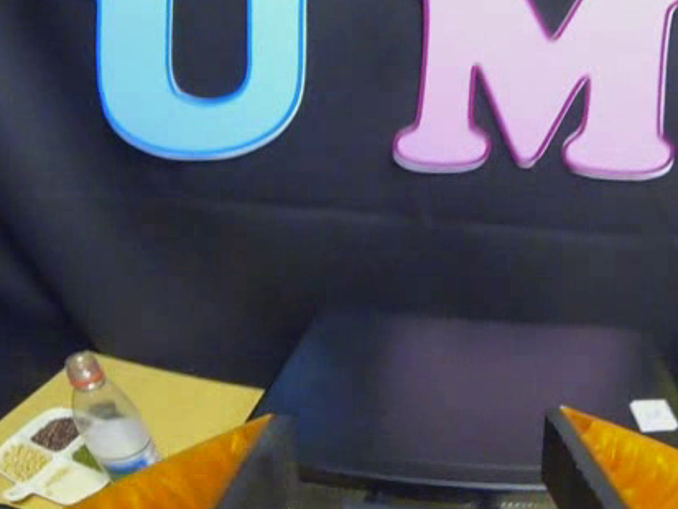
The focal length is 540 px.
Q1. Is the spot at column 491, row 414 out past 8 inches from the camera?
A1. yes

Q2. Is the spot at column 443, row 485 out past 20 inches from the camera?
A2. no

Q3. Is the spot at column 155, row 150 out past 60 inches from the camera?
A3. no

